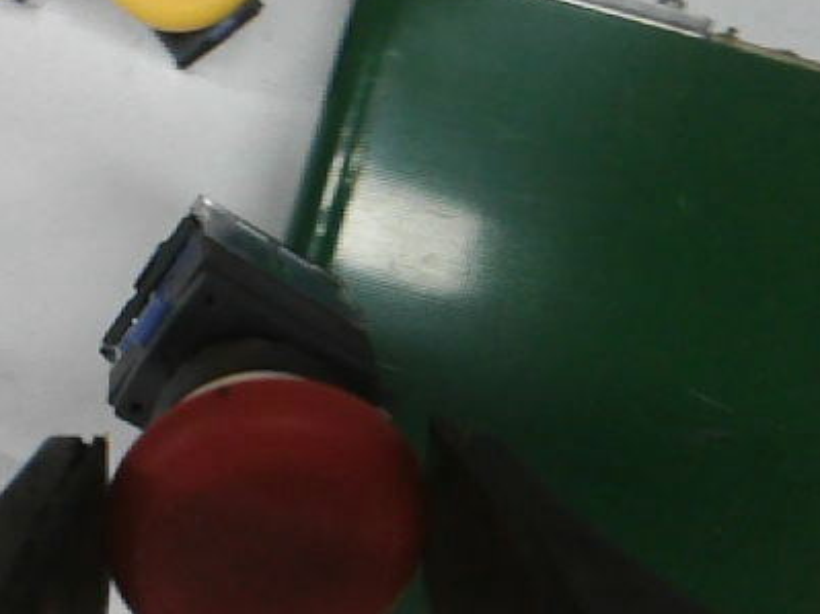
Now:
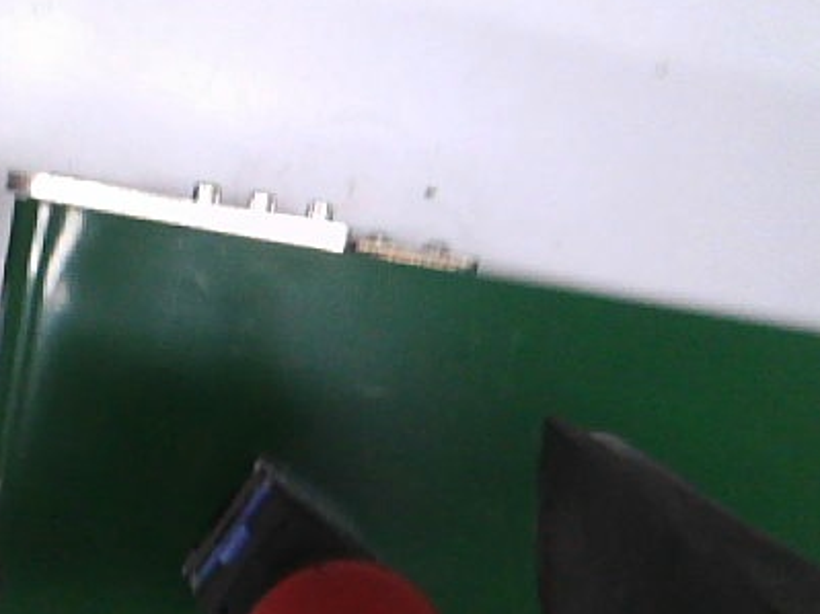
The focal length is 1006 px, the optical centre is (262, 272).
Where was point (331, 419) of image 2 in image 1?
[667, 217]
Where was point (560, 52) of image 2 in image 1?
out of view
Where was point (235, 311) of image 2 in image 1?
[584, 93]
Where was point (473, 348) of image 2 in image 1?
out of view
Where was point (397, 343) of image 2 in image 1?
[745, 145]
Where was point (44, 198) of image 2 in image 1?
out of view
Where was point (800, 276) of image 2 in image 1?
out of view
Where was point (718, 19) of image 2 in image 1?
out of view
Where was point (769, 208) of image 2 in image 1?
out of view
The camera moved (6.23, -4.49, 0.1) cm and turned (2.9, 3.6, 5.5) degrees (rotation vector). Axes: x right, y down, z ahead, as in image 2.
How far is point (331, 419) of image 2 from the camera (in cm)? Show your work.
Same point in image 1: (667, 217)
Lens distortion: small
Corrected for the turn = (667, 217) rotated by (-2.9, -3.6, -5.5) degrees = (590, 234)
Parallax in x = 590 - 331 = 259 px
Pixels from centre = 590 - 262 = 328 px
Depth = (focal length × move right - pixels from centre × move ahead) / parallax = (1006 × 6.23 - 328 × 0.1) / 259 = (6267.38 - 32.8) / 259 = 6234.58 / 259 = 24.1 cm
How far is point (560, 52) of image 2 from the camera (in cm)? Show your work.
Same point in image 1: out of view, so can't triangulate
Estimated depth ≈ 31.8 cm
